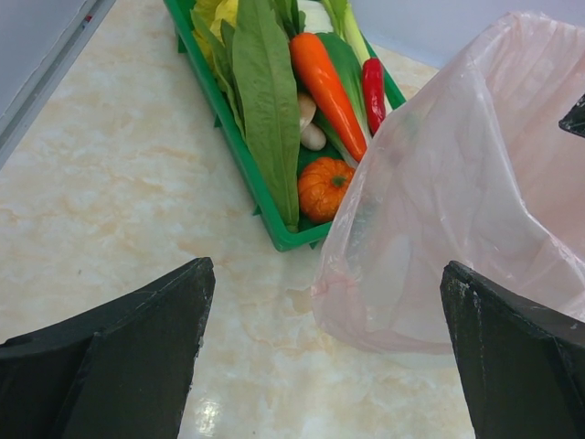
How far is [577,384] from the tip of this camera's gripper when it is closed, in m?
0.093

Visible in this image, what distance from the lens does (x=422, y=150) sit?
227 millimetres

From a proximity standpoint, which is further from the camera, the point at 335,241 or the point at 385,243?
the point at 335,241

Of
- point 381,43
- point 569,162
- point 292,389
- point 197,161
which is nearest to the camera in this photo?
point 569,162

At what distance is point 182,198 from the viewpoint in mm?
440

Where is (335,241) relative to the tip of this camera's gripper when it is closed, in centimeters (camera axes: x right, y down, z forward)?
(2.0, -0.3, 14.2)

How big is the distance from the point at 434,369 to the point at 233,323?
225 millimetres

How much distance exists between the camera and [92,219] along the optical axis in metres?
0.407

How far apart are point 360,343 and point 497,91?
19.7 centimetres

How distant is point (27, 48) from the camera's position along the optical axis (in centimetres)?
49.4

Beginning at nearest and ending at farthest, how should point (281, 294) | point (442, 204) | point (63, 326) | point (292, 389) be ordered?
point (63, 326) < point (442, 204) < point (292, 389) < point (281, 294)

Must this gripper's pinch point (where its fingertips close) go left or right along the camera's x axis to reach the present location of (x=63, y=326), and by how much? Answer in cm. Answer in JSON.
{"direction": "left", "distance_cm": 6.2}

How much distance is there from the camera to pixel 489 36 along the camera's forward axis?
0.216 metres

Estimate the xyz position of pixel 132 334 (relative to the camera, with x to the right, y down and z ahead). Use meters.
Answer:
(-0.036, 0.026, 0.092)

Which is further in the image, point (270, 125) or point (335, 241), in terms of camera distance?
point (270, 125)

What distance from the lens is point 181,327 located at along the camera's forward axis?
121 mm

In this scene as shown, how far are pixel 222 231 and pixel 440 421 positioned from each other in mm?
304

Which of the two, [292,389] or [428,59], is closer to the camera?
[292,389]

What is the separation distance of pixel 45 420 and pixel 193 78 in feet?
1.665

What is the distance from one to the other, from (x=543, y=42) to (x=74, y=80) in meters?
0.479

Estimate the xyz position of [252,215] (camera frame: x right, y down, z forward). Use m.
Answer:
(-0.044, -0.005, 0.451)

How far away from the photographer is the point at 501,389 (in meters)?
0.093

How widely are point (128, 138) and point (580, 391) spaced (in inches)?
18.62

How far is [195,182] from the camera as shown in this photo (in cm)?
45.3

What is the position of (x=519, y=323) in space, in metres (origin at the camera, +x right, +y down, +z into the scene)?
(0.051, 0.023, 0.084)

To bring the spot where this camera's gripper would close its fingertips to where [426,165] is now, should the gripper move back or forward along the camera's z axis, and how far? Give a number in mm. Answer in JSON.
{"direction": "forward", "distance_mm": 75}

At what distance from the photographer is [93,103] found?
46.6 cm
